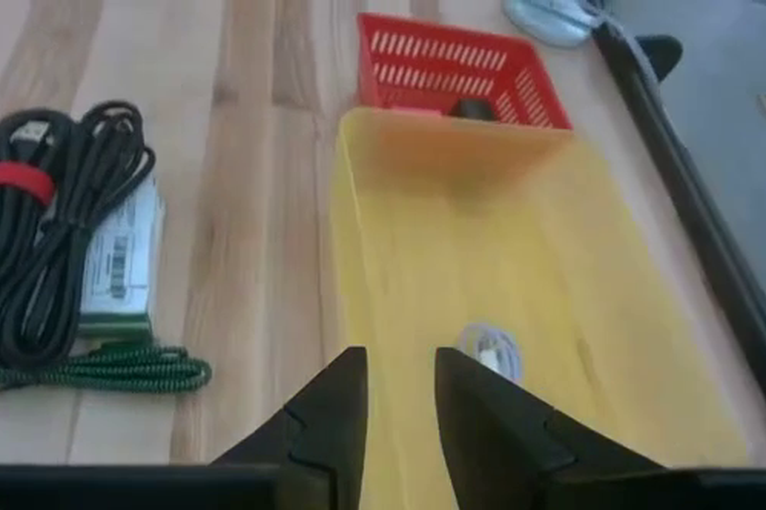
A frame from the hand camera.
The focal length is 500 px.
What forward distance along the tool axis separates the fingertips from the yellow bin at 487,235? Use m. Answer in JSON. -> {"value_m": 0.26}
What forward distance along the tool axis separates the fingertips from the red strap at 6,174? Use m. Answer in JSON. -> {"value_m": 0.13}
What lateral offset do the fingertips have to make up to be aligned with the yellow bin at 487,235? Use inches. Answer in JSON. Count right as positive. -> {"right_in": 3}
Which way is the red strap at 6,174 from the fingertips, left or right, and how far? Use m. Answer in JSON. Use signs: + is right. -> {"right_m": -0.17}
